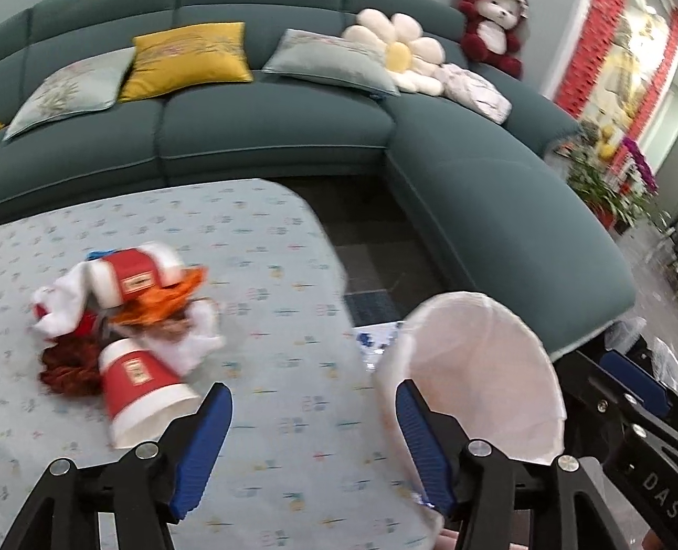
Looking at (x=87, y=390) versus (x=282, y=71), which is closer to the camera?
(x=87, y=390)

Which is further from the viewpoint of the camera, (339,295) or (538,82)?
(538,82)

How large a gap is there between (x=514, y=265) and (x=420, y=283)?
44.9cm

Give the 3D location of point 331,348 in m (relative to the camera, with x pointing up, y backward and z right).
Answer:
(-0.075, -0.327, -0.007)

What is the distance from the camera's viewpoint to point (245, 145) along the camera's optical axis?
80.1 centimetres

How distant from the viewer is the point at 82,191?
66.9cm

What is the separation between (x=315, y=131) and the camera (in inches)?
33.72

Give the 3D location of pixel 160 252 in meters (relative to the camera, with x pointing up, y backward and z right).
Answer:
(0.025, -0.284, -0.174)

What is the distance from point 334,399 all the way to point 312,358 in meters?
0.05

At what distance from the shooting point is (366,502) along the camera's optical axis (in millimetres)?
232

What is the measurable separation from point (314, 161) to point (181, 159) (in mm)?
384

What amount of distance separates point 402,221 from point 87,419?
3.841 ft

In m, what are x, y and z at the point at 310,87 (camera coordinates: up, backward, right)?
(0.600, -0.908, -0.077)

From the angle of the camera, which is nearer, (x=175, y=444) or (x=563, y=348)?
(x=175, y=444)

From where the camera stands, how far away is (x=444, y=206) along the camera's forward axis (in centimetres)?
74.8

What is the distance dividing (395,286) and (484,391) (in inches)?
22.81

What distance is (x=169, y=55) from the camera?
759mm

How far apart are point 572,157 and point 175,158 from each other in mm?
1910

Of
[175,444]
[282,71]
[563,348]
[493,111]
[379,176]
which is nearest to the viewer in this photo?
[175,444]

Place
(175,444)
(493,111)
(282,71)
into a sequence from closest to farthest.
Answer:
(175,444), (282,71), (493,111)

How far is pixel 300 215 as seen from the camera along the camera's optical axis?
454 mm

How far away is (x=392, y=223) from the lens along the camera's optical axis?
47.53 inches

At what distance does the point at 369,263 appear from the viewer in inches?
41.20
